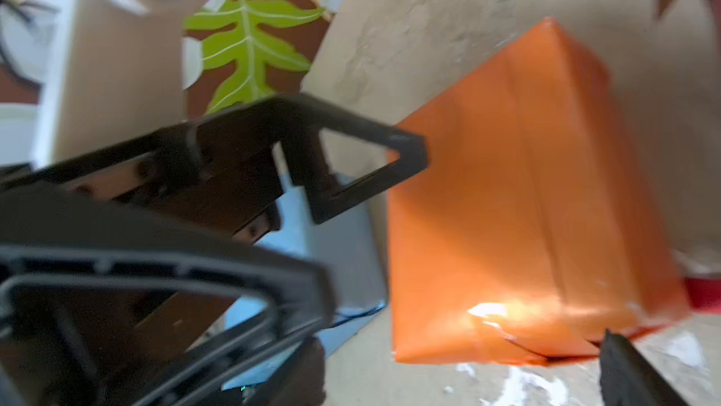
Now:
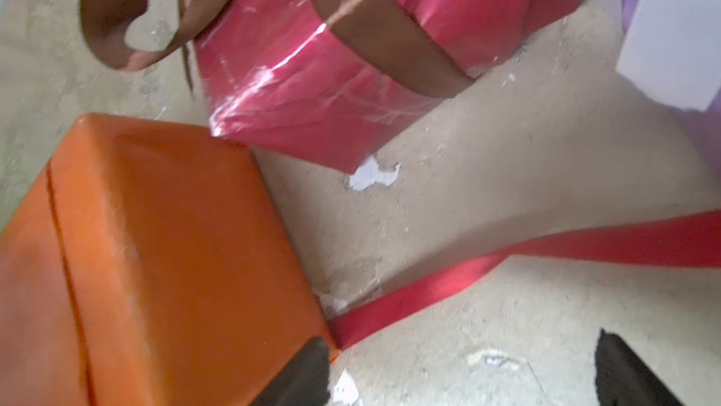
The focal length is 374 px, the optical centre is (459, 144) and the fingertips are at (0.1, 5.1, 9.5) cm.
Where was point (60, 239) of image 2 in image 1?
[519, 114]
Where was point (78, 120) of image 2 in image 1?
[543, 23]
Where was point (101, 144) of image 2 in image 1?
[566, 49]
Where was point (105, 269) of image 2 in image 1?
[573, 152]
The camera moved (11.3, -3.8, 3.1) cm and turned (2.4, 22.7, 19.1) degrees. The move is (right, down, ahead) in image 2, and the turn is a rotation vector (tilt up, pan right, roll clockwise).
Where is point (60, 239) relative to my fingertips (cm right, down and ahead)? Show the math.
Same point in image 1: (519, 114)
Lens distortion: small
Without the rotation = (519, 114) rotated by (-2.4, -22.7, -19.1) degrees = (361, 136)
Disparity in x = 361 - 60 = 301 px
Pixels from centre = 361 - 459 = -98 px
Depth = (focal length * move right - pixels from centre * move ahead) / disparity = (374 * 11.3 - (-98) * 3.1) / 301 = (4226.2 - (-303.8)) / 301 = 4530 / 301 = 15.0 cm
Right of the camera ≈ -16.1 cm
Down from the camera ≈ 3.6 cm
From the fingertips = (right, down, depth) - fingertips = (-16.1, 3.6, 15.0) - (0.1, 5.1, 9.5) = (-16.2, -1.5, 5.5) cm
Would the fingertips close on that exact spot? no
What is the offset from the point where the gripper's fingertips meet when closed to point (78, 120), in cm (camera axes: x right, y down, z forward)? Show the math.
Same point in image 1: (543, 23)
Lens distortion: small
Without the rotation = (543, 23) rotated by (-2.4, -22.7, -19.1) degrees = (354, 43)
Disparity in x = 354 - 78 = 276 px
Pixels from centre = 354 - 459 = -105 px
Depth = (focal length * move right - pixels from centre * move ahead) / disparity = (374 * 11.3 - (-105) * 3.1) / 276 = (4226.2 - (-325.5)) / 276 = 4551.7 / 276 = 16.5 cm
Right of the camera = (x - centre x) * depth / focal length = (78 - 459) * 16.5 / 374 = -16.8 cm
Down from the camera = (y - centre y) * depth / focal length = (120 - 144) * 16.5 / 374 = -1.1 cm
From the fingertips = (right, down, depth) - fingertips = (-16.8, -1.1, 16.5) - (0.1, 5.1, 9.5) = (-16.9, -6.2, 7.0) cm
Would the fingertips close on that exact spot? no
